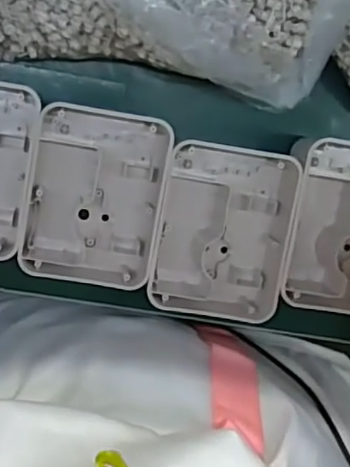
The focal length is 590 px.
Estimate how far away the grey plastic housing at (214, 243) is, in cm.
44.8
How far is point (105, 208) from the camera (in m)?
0.43
